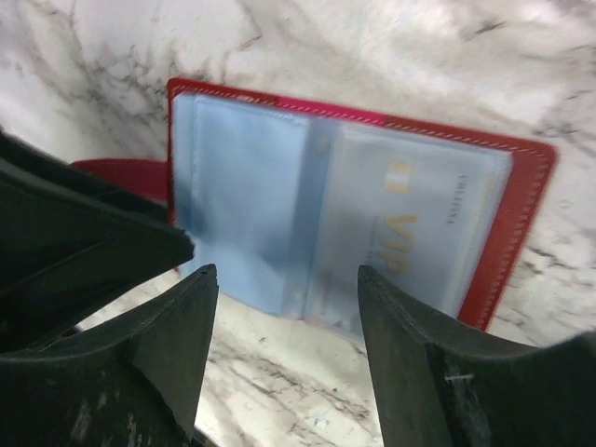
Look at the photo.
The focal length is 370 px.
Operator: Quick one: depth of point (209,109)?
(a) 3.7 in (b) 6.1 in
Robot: b
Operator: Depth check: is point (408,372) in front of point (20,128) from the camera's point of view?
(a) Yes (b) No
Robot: a
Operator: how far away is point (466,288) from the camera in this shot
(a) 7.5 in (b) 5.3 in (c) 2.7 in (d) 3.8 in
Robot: b
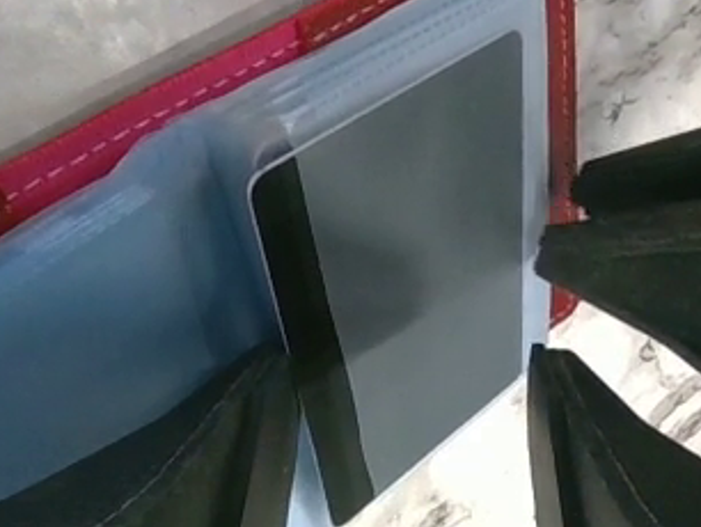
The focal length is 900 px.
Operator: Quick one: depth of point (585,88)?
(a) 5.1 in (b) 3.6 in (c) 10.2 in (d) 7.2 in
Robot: d
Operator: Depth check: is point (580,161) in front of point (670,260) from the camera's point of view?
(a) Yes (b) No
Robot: b
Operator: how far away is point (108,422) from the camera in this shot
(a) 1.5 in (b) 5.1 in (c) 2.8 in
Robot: b
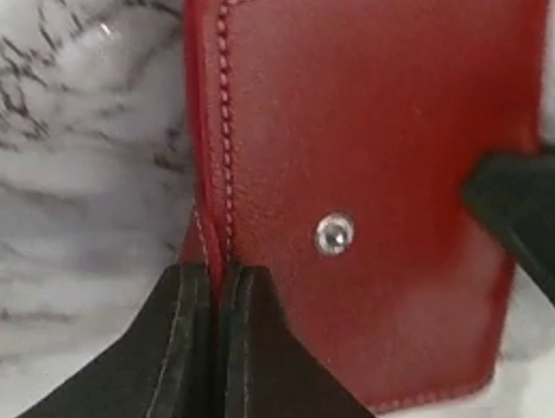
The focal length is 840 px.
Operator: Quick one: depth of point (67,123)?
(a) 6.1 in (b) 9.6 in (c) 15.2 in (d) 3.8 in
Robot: a
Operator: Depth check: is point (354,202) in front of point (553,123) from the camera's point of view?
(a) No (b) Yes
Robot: b
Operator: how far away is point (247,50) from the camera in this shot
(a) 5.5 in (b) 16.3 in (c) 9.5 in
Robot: a
